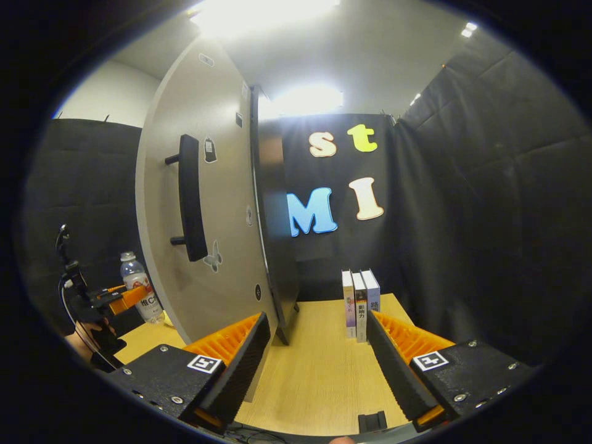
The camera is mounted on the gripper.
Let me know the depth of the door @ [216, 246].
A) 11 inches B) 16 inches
A
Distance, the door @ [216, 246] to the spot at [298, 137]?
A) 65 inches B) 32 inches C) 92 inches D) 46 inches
D
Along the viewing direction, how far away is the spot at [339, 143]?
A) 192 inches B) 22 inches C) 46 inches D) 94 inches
C
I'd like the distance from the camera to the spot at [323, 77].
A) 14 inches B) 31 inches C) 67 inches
C
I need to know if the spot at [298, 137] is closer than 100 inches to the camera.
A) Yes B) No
A
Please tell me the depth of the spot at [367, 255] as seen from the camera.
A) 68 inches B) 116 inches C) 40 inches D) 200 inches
C
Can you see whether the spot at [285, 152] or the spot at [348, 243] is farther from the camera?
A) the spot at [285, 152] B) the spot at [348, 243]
A
